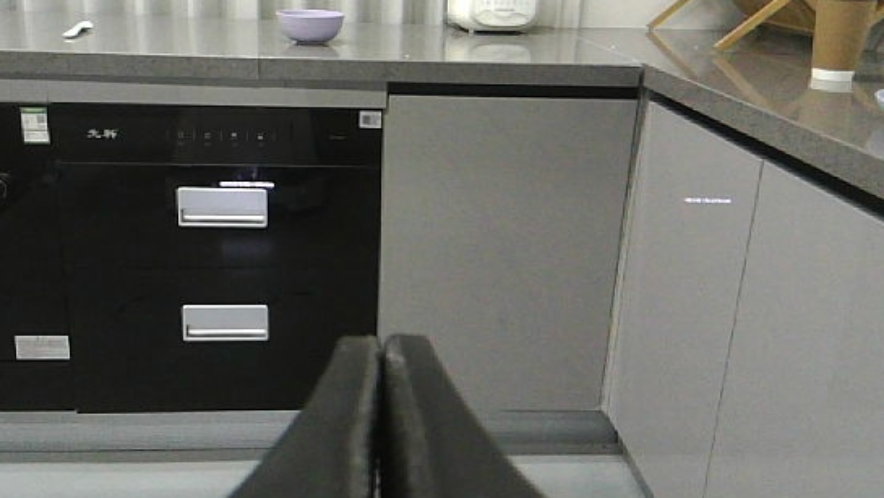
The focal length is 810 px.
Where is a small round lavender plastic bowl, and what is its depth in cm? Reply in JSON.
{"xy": [310, 25], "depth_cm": 153.7}
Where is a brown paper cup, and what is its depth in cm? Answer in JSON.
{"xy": [844, 38], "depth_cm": 127.8}
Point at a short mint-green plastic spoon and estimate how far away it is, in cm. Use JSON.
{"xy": [75, 28], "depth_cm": 162.3}
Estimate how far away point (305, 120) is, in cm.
146.6
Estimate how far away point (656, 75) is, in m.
1.414
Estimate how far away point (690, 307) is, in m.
1.245
